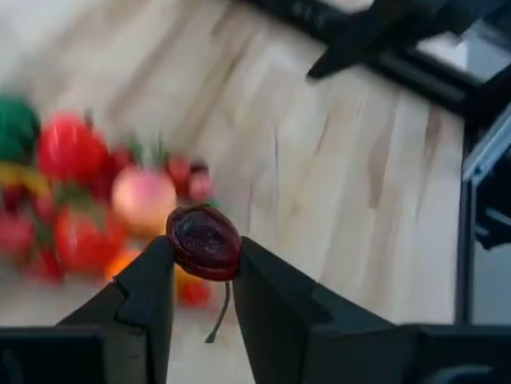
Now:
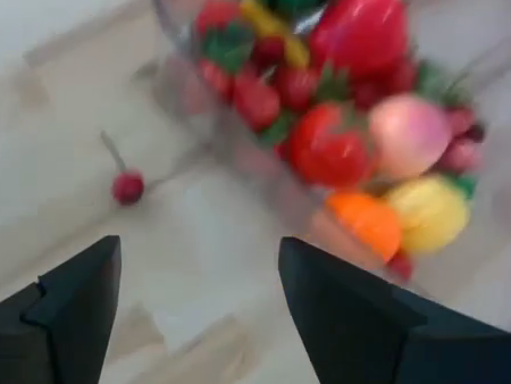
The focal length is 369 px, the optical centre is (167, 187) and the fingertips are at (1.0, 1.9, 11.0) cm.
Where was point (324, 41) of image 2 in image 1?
[46, 167]
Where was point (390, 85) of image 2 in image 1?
[114, 169]
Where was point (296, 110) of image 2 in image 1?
[49, 224]
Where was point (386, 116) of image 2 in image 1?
[119, 194]
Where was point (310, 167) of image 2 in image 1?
[73, 259]
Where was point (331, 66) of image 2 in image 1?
[59, 181]
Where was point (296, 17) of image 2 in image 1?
[28, 158]
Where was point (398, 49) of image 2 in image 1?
[97, 151]
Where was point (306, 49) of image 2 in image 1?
[44, 176]
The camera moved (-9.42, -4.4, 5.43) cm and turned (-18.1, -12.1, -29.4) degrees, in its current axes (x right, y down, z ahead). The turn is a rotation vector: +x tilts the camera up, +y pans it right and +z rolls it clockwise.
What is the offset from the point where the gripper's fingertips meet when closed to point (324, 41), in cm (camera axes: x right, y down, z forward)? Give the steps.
Same point in image 1: (46, 167)
Lens distortion: small
Corrected for the turn = (46, 167) rotated by (18.1, 12.1, 29.4) degrees = (175, 10)
Disparity in x = 175 - 324 = -149 px
Pixels from centre = 175 - 167 = 8 px
Depth = (focal length * move right - pixels from centre * move ahead) / disparity = (369 * (-9.42) - 8 * 5.43) / (-149) = (-3475.98 - 43.44) / (-149) = -3519.42 / (-149) = 23.6 cm
Right of the camera = (x - centre x) * depth / focal length = (324 - 167) * 23.6 / 369 = 10.0 cm
Down from the camera = (y - centre y) * depth / focal length = (41 - 187) * 23.6 / 369 = -9.3 cm
Offset = (right, down, depth) - fingertips = (10.0, -9.3, 23.6) - (1.0, 1.9, 11.0) = (9.0, -11.2, 12.6) cm
Between the fingers? no
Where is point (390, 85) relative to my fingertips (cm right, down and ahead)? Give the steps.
Same point in image 1: (114, 169)
Lens distortion: small
Corrected for the turn = (114, 169) rotated by (18.1, 12.1, 29.4) degrees = (236, 46)
Disparity in x = 236 - 390 = -154 px
Pixels from centre = 236 - 167 = 69 px
Depth = (focal length * move right - pixels from centre * move ahead) / disparity = (369 * (-9.42) - 69 * 5.43) / (-154) = (-3475.98 - 374.67) / (-154) = -3850.65 / (-154) = 25.0 cm
Right of the camera = (x - centre x) * depth / focal length = (390 - 167) * 25.0 / 369 = 15.1 cm
Down from the camera = (y - centre y) * depth / focal length = (85 - 187) * 25.0 / 369 = -6.9 cm
Offset = (right, down, depth) - fingertips = (15.1, -6.9, 25.0) - (1.0, 1.9, 11.0) = (14.1, -8.8, 14.0) cm
Between the fingers? no
